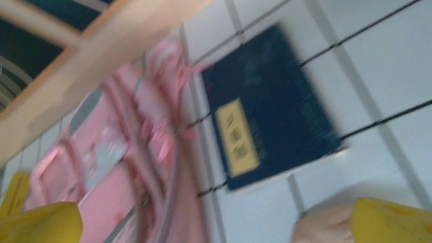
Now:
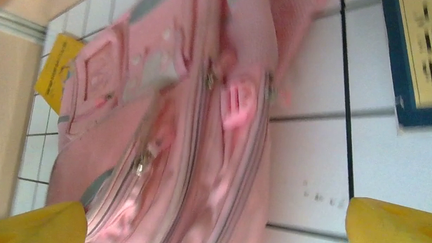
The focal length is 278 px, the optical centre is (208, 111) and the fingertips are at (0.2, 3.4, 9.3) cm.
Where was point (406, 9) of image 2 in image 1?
[223, 118]
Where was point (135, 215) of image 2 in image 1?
out of view
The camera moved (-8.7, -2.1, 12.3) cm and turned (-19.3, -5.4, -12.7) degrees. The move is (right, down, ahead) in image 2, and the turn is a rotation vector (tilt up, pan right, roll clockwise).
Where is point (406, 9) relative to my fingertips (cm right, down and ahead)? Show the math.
Match in image 1: (223, 118)
Lens distortion: small
Without the rotation = (223, 118) rotated by (19.3, 5.4, 12.7) degrees = (260, 28)
Parallax in x = 260 - 406 = -146 px
Pixels from centre = 260 - 208 = 52 px
Depth = (focal length * move right - pixels from centre * move ahead) / parallax = (278 * (-8.7) - 52 * 12.3) / (-146) = (-2418.6 - 639.6) / (-146) = -3058.2 / (-146) = 20.9 cm
Right of the camera ≈ 15.1 cm
Down from the camera ≈ -7.8 cm
From the fingertips = (right, down, depth) - fingertips = (15.1, -7.8, 20.9) - (0.2, 3.4, 9.3) = (14.9, -11.2, 11.6) cm
Between the fingers? no
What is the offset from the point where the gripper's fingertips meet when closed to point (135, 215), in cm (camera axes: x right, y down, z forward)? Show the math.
Match in image 1: out of view, so can't triangulate
Depth by eye ≈ 20.1 cm
Right of the camera = (x - centre x) * depth / focal length = (135 - 208) * 20.1 / 278 = -5.3 cm
Down from the camera = (y - centre y) * depth / focal length = (215 - 111) * 20.1 / 278 = 7.5 cm
From the fingertips = (right, down, depth) - fingertips = (-5.3, 7.5, 20.1) - (0.2, 3.4, 9.3) = (-5.5, 4.1, 10.8) cm
Between the fingers? no
